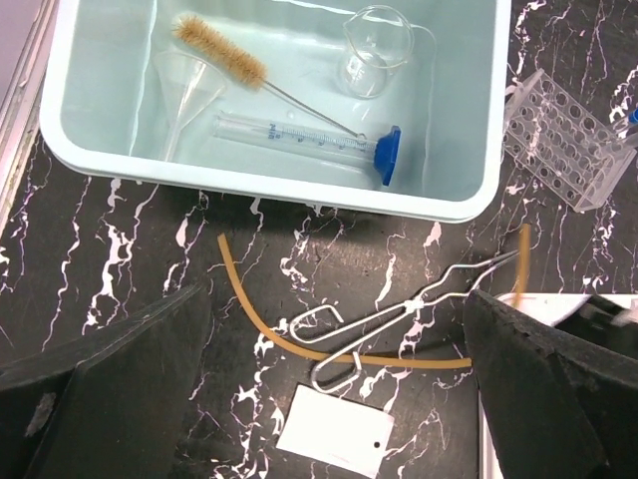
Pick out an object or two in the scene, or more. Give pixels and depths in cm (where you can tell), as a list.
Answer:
- clear rack (562, 140)
- brush (218, 52): 40.3 cm
- glass funnel (186, 92)
- tubing (254, 322): 39.9 cm
- teal tub (274, 190): 26.8 cm
- small white packet (336, 431): 39.7 cm

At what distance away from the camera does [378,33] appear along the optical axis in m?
0.409

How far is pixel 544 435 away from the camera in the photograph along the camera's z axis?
0.290ft

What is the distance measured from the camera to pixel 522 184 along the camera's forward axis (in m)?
0.441

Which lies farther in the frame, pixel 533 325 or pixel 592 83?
pixel 592 83

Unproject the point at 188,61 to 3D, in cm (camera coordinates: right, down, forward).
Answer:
(-12.0, -16.6, 40.7)

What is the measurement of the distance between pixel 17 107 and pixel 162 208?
167mm

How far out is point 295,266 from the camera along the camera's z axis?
41.1 centimetres

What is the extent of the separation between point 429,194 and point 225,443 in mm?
288

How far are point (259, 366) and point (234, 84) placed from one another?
10.47 inches

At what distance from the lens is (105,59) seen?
0.308m

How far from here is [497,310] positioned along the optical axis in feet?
0.384

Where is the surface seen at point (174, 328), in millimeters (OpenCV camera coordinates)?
(-40, 25, 122)

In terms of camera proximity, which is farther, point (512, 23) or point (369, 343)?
point (512, 23)

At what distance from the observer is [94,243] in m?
0.397

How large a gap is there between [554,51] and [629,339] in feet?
1.129

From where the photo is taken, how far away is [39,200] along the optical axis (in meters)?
0.396

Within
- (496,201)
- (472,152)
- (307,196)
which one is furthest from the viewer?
(496,201)
